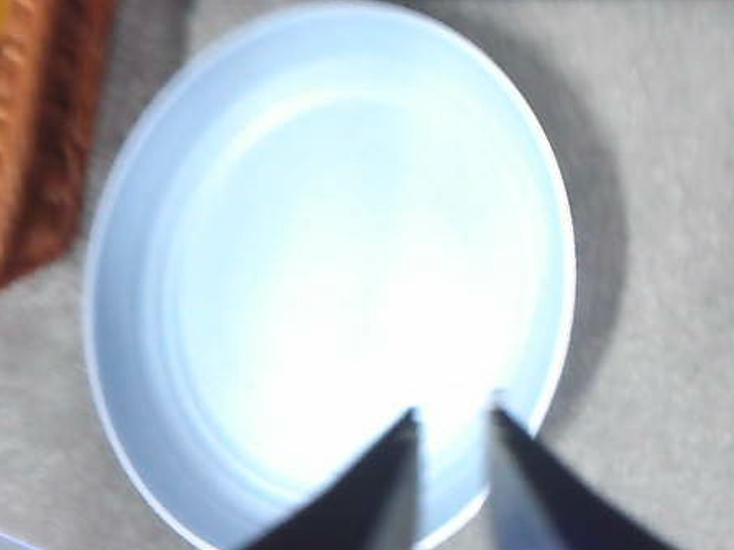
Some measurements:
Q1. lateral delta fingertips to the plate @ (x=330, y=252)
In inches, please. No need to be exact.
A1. About 2 in left, I think.

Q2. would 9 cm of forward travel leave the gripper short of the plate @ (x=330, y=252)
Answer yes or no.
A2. yes

